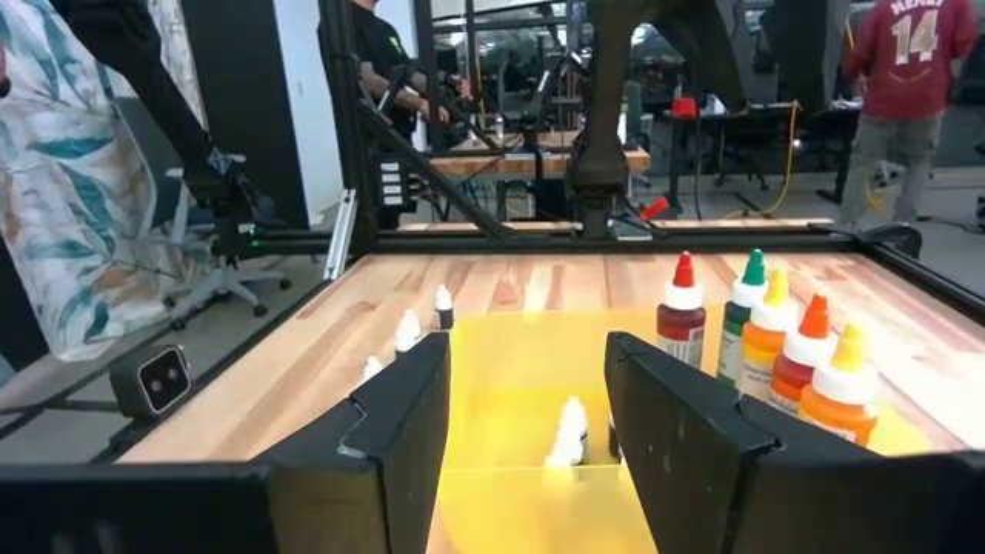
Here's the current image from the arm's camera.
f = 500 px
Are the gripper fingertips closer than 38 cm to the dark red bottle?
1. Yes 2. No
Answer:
1
